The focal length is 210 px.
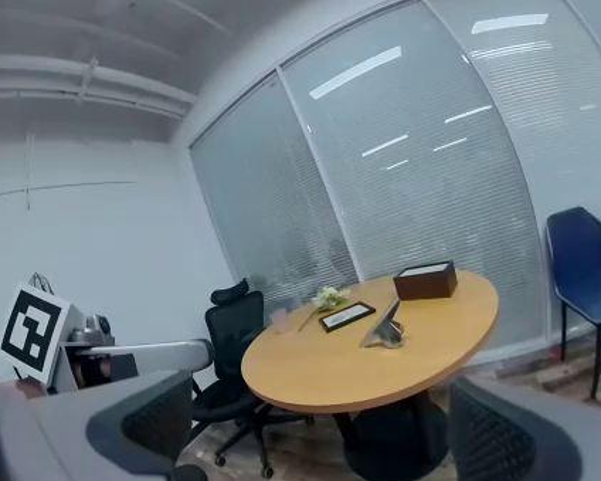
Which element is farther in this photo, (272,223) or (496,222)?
(272,223)

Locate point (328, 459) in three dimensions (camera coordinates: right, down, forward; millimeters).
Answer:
(132, 1116, 761)

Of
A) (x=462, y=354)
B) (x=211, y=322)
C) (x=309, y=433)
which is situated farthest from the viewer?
(x=211, y=322)

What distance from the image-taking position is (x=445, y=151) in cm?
100.2

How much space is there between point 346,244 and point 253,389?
100.3cm

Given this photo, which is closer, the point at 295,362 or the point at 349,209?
the point at 295,362

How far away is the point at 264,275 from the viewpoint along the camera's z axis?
1.702m

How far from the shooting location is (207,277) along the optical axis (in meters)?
1.771

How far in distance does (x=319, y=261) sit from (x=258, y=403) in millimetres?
944

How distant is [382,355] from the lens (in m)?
0.451

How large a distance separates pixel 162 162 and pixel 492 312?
2542 millimetres

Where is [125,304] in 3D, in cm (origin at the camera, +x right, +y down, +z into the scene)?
(-123.2, 40.3, 122.5)

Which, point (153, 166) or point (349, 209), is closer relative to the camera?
point (349, 209)

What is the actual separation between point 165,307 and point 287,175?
4.378ft

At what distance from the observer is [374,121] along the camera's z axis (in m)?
1.163

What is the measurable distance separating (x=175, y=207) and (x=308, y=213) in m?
1.265

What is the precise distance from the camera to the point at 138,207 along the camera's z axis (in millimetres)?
1560

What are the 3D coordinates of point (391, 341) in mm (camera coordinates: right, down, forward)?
(227, 245, 464)

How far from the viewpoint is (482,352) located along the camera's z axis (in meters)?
0.958

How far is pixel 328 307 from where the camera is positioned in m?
0.949

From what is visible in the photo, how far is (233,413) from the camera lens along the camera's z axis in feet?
2.748

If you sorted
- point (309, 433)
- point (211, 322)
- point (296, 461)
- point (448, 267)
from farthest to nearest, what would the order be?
point (211, 322)
point (309, 433)
point (296, 461)
point (448, 267)

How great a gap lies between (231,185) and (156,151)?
0.979 metres
